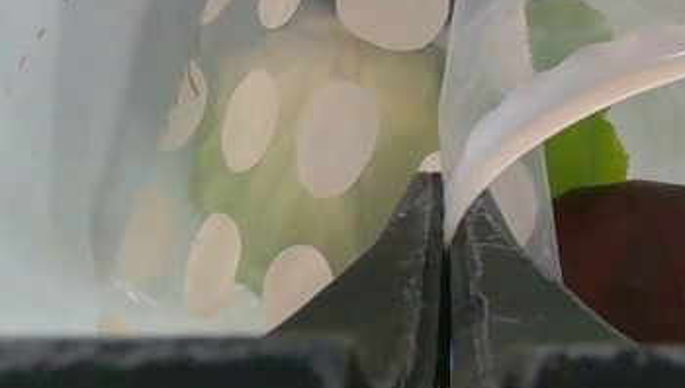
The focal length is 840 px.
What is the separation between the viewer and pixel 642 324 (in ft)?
0.723

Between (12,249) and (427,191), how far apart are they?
211mm

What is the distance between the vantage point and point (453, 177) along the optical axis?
0.126 metres

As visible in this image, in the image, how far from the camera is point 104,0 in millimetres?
306

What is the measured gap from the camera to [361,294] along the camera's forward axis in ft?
0.309

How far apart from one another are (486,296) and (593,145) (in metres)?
0.170

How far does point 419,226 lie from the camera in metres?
0.117

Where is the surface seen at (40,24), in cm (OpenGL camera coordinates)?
(-10.3, 5.9, -30.1)

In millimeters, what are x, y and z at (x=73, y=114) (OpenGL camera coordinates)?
(-92, 29, -306)

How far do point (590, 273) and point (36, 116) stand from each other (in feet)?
0.635

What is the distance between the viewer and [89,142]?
0.309m

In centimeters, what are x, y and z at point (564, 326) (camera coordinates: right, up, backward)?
(2.2, -1.3, -8.4)

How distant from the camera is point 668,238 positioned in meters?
0.228

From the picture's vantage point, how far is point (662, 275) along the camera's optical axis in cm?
22.4

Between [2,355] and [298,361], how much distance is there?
0.48 inches

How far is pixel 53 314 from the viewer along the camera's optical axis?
0.311 m
